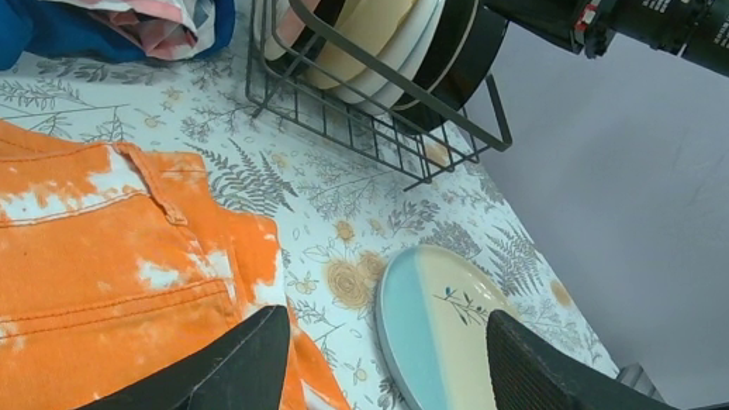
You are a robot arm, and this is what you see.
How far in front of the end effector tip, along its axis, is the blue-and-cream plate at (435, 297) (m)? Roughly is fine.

around 0.21 metres

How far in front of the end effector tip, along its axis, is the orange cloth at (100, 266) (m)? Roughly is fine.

around 0.08 metres

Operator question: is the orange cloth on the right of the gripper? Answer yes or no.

no

